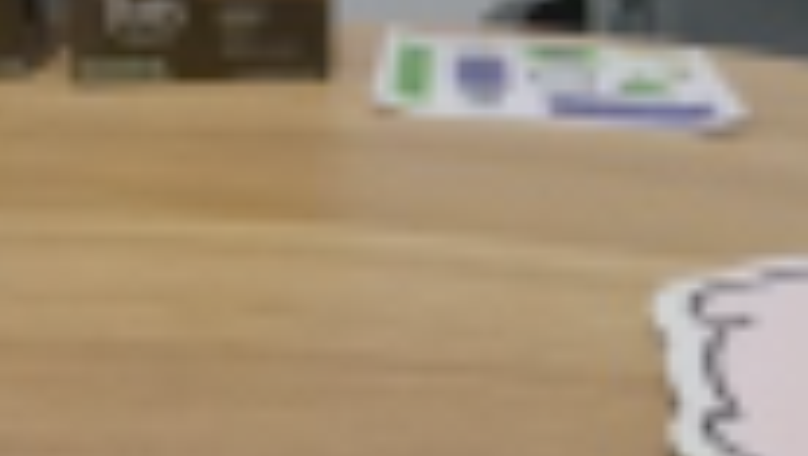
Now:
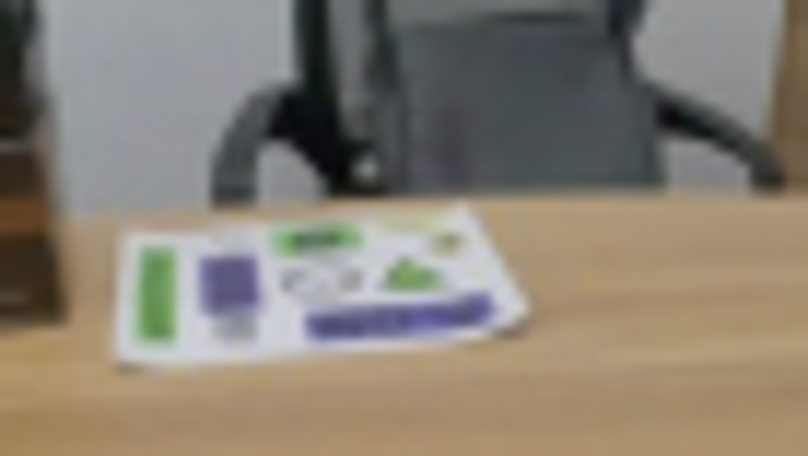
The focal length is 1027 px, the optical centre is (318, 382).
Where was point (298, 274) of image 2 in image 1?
[543, 73]
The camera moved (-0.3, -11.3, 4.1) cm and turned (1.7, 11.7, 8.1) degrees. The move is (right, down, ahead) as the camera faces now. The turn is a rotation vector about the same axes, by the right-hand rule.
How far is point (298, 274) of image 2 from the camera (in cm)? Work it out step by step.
Same point in image 1: (543, 73)
Lens distortion: too large to triangulate
Depth ≈ 54.0 cm
